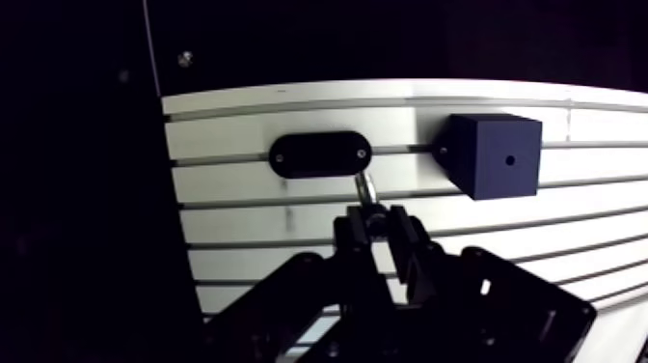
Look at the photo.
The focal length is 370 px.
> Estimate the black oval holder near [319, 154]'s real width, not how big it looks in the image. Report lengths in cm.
4.4 centimetres
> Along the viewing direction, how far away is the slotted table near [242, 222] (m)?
0.405 metres
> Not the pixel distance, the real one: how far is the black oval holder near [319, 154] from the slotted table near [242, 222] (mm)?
116 millimetres
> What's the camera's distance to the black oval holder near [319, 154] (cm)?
36.9 centimetres
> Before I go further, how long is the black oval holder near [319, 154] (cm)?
10.6 centimetres
